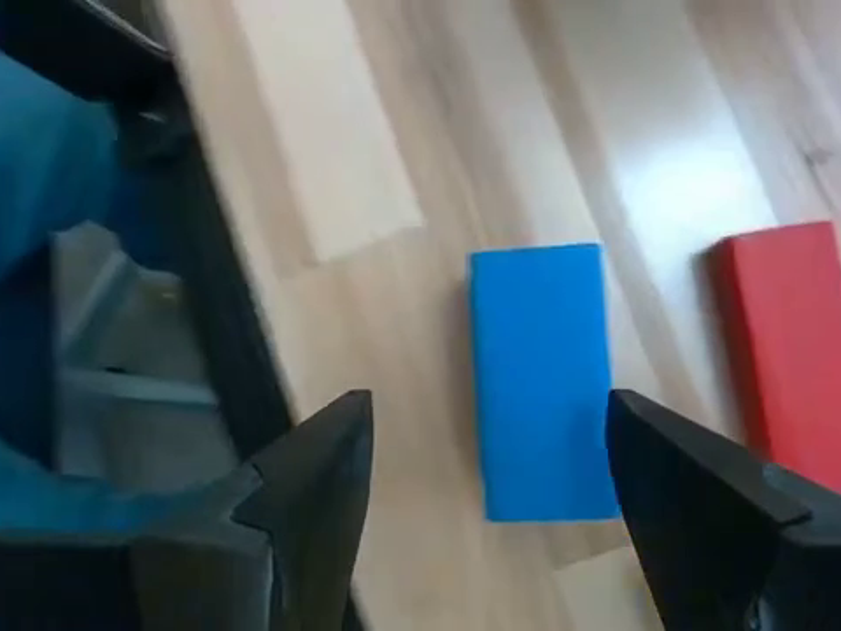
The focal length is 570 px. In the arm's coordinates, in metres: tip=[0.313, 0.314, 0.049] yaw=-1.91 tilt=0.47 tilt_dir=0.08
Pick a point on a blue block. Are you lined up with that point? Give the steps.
Blue block: at (537, 288)
Spot straight below the gripper: (498, 405)
Error right in the picture ≈ 0.009 m
Error up in the picture ≈ 0.026 m
Picture right, in the arm's axes = (cos(yaw), sin(yaw)) = (cos(-1.91), sin(-1.91)) = (-0.333, -0.943)
Picture up, in the arm's axes = (-sin(yaw), cos(yaw)) = (0.943, -0.333)
Move = error right × picture right + error up × picture up = 0.009 × (-0.333, -0.943) + 0.026 × (0.943, -0.333) = (0.022, -0.017) m
New position = tip + move = (0.313, 0.314) + (0.022, -0.017) = (0.335, 0.297) m
Distance to move = √(0.022² + (-0.017)²) = 0.028 m
Lined up (within 0.02 m)? 0.028 ≥ 0.02, so no
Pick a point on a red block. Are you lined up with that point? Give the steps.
Red block: at (798, 365)
Spot straight below the gripper: (498, 405)
Error right in the picture ≈ 0.069 m
Error up in the picture ≈ 0.008 m
Picture right, in the arm's axes = (cos(yaw), sin(yaw)) = (cos(-1.91), sin(-1.91)) = (-0.333, -0.943)
Picture up, in the arm's axes = (-sin(yaw), cos(yaw)) = (0.943, -0.333)
Move = error right × picture right + error up × picture up = 0.069 × (-0.333, -0.943) + 0.008 × (0.943, -0.333) = (-0.015, -0.068) m
New position = tip + move = (0.313, 0.314) + (-0.015, -0.068) = (0.298, 0.246) m
Distance to move = √((-0.015)² + (-0.068)²) = 0.070 m
Lined up (within 0.02 m)? 0.070 ≥ 0.02, so no
